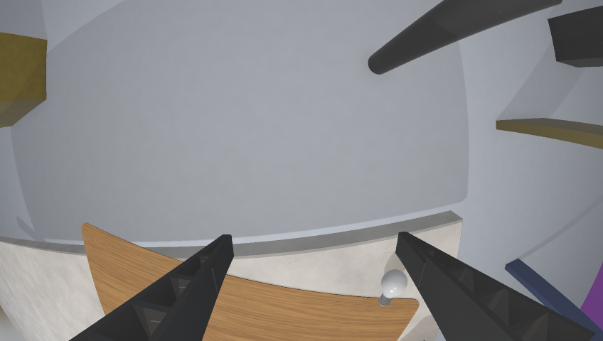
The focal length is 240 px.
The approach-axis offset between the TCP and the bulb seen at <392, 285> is 5.2 centimeters.
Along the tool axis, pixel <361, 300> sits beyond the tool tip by 7.6 centimeters.
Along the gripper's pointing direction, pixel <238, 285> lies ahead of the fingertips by 7.6 centimeters.
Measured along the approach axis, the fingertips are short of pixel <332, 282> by 7.7 centimeters.
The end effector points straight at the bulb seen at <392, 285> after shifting 7.5 centimeters to the right and 7.6 centimeters down.
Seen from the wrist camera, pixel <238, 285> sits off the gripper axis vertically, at 9.1 centimeters down.
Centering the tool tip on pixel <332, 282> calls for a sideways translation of 2.3 centimeters to the right.
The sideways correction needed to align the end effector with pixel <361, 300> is 5.5 centimeters to the right.
